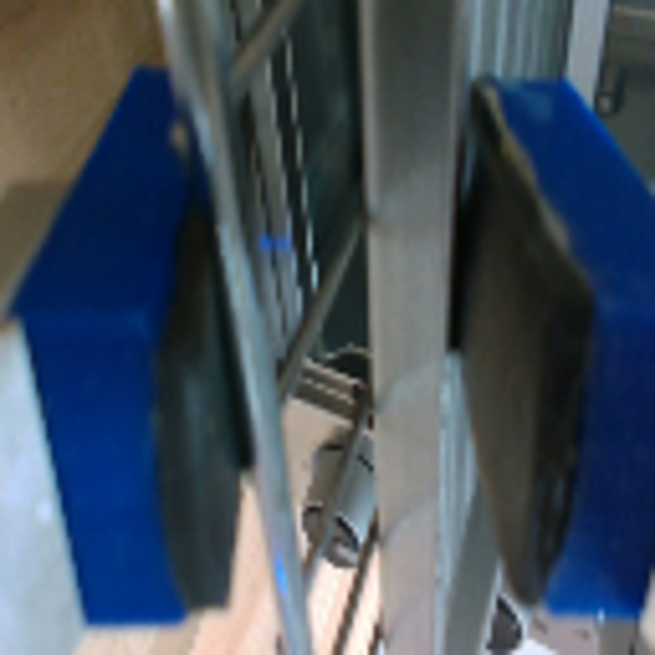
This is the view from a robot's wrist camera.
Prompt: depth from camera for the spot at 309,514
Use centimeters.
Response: 26.3

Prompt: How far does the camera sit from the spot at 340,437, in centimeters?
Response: 26.4

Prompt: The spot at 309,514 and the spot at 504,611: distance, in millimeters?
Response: 80

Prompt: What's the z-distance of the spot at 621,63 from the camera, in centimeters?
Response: 33.2

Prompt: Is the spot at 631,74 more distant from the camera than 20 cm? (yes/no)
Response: yes

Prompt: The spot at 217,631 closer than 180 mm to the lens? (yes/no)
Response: no

